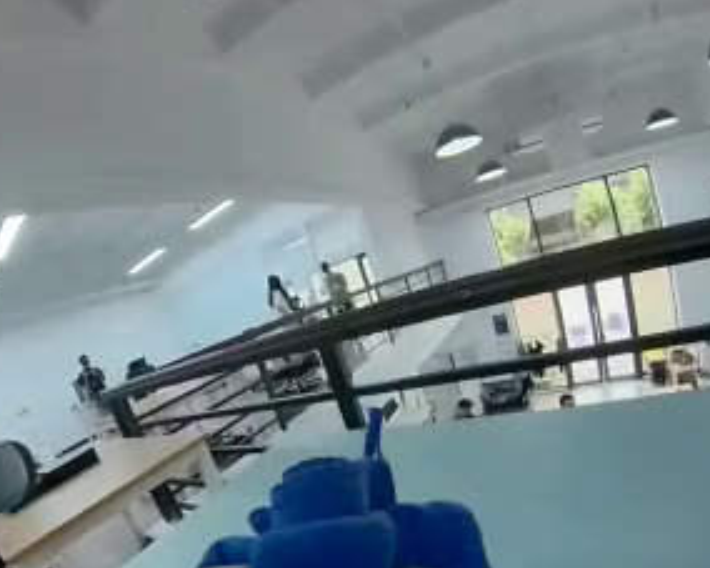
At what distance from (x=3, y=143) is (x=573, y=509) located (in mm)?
2871

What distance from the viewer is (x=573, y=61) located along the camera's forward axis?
487.3 centimetres

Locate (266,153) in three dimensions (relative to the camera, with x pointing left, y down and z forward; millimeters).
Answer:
(929, -1426, 3981)

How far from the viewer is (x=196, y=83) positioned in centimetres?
328.7

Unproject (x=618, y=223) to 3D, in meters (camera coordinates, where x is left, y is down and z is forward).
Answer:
(-4.562, -1.211, 5.966)

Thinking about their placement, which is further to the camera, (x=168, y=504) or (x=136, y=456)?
(x=168, y=504)

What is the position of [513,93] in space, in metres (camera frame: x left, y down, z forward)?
(-2.461, -3.022, 5.577)

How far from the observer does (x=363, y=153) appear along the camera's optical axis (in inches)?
238.19

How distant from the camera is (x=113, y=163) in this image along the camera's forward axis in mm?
2348

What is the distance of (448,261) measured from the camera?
715.4cm

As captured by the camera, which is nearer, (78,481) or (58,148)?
(78,481)

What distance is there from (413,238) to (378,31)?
12.176ft

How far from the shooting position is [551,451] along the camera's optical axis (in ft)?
1.67

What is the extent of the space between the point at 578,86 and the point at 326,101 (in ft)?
12.48

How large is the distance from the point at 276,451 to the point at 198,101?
347.8 cm

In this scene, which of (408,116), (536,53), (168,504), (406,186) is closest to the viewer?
(168,504)

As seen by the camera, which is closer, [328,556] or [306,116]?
[328,556]

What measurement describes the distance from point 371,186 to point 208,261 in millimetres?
3067

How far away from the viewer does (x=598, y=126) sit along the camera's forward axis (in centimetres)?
561.6

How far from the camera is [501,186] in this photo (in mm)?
6720

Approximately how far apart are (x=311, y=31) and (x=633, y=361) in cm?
630.7

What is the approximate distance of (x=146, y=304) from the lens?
19.158ft

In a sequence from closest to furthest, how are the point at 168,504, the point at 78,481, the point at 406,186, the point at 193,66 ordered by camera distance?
the point at 78,481 → the point at 168,504 → the point at 193,66 → the point at 406,186
